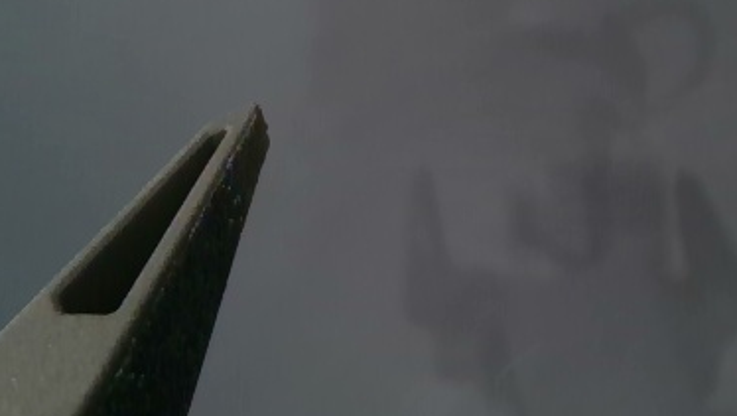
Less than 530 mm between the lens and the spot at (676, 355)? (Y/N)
Y
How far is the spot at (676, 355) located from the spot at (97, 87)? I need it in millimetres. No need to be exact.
281
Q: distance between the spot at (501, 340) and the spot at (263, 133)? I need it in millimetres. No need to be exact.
171
